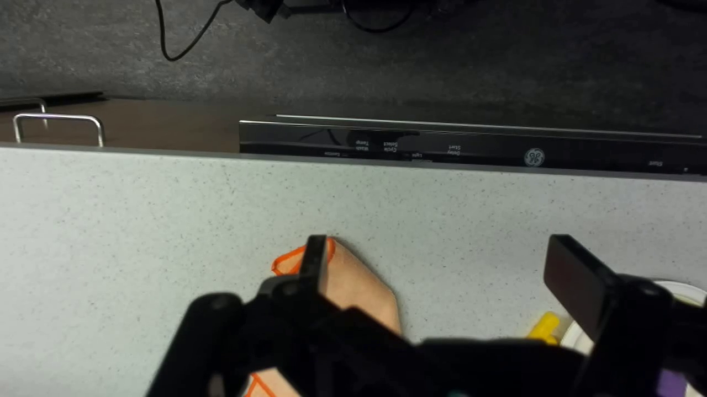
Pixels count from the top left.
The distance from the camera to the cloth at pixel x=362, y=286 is 0.392m.
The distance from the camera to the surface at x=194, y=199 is 0.391m.
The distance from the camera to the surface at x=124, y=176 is 0.387m.
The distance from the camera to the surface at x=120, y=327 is 0.440m.
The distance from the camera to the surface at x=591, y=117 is 1.129m.
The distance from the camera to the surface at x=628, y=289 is 0.115m.
